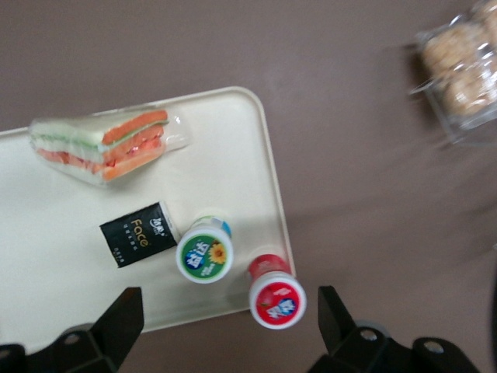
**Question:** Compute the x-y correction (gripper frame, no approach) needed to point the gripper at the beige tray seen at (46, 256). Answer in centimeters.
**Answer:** left by 23.7, down by 5.6

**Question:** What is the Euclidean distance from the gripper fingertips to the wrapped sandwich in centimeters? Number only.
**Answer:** 17.7

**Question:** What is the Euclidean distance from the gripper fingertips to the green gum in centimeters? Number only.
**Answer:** 13.4

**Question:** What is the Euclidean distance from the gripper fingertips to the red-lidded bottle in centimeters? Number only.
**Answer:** 15.4

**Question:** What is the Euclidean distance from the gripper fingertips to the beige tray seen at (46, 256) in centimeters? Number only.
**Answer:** 31.1

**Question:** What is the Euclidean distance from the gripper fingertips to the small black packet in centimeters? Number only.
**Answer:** 21.2

